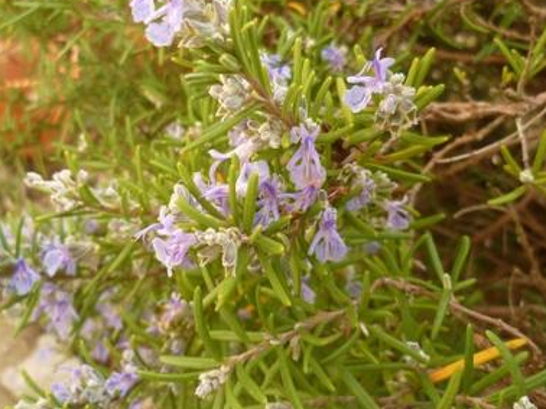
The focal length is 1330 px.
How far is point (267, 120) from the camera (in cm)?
29.1
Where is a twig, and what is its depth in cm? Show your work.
Position in the image: (457, 310)
Endpoints: (382, 278), (540, 350)
Span in the image = √((540 − 382)² + (350 − 278)²) = 174 px
Physical span ≈ 4.5 cm
Depth = focal length × physical span / span in the image = 1330 × 4.5 / 174 = 34.4 cm
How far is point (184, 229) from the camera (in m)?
0.289
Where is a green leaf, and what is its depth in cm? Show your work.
Position in the image: (220, 129)
Endpoints: (182, 152), (257, 104)
Span in the image = √((257 − 182)² + (152 − 104)²) = 89 px
Physical span ≈ 2.0 cm
Depth = focal length × physical span / span in the image = 1330 × 2.0 / 89 = 29.9 cm
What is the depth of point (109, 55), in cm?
50.5
